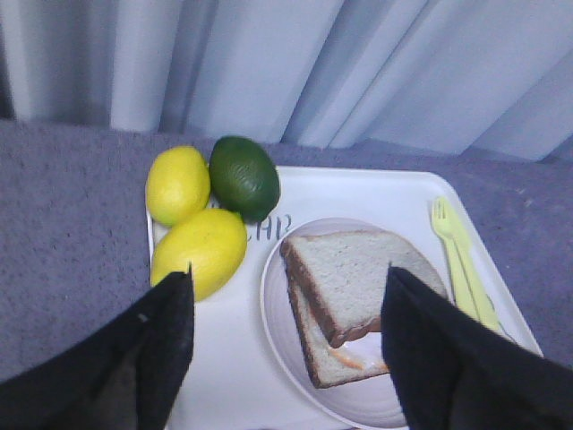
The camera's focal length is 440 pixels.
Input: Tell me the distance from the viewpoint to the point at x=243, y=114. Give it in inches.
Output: 18.6 in
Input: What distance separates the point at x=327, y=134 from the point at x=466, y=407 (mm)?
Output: 461 mm
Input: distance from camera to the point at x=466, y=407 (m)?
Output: 0.074 m
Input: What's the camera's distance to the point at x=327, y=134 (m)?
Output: 0.522 m
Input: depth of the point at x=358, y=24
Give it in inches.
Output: 16.5 in
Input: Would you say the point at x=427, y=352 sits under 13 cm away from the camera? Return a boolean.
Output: true
